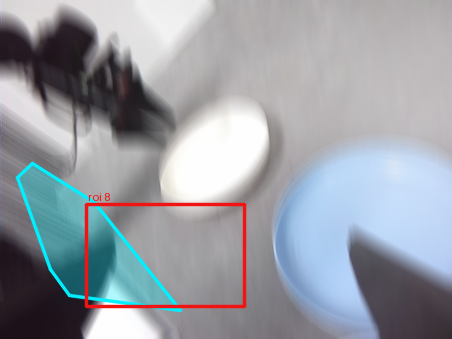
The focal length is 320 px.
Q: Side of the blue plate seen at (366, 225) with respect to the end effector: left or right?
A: Right
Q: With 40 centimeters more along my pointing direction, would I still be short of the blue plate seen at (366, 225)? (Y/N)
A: N
